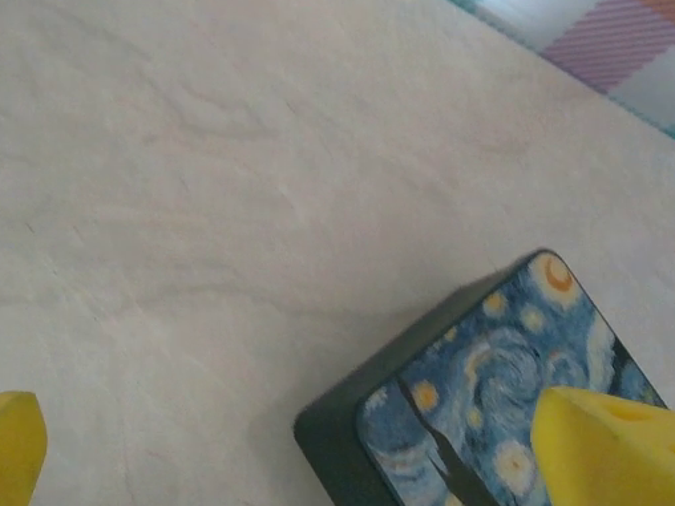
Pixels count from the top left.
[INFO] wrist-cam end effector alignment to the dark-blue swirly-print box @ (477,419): Right by 0.090 meters, then down by 0.117 meters.
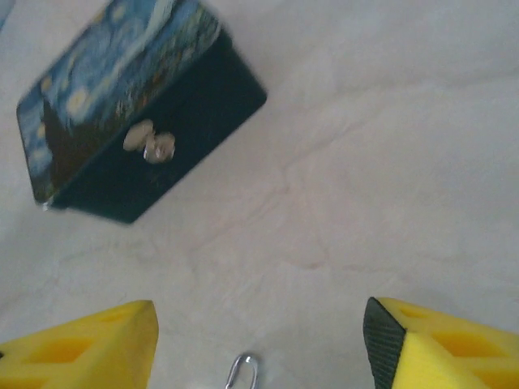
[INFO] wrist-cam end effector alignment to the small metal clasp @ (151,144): Left by 0.073 meters, then up by 0.008 meters.
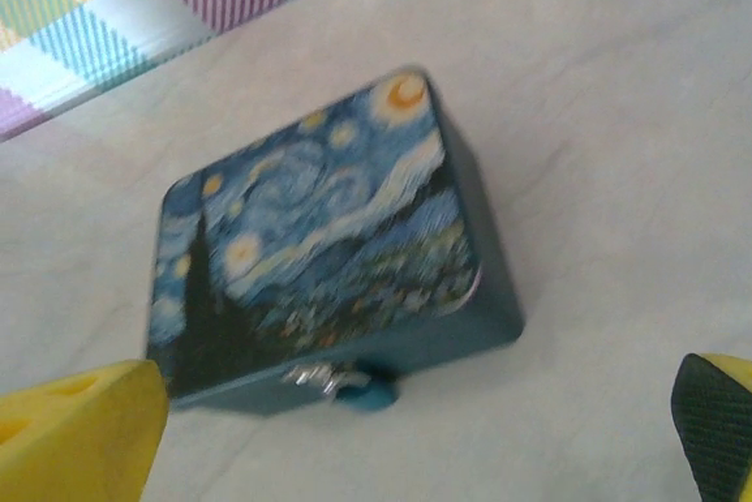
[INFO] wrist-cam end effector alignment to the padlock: Left by 0.025 meters, then down by 0.119 meters.
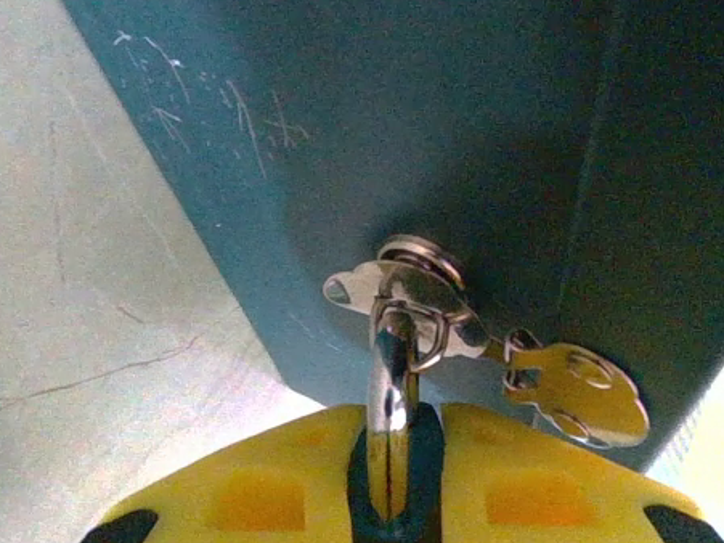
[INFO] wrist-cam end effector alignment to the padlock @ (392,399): Left by 0.001 meters, then up by 0.021 meters.
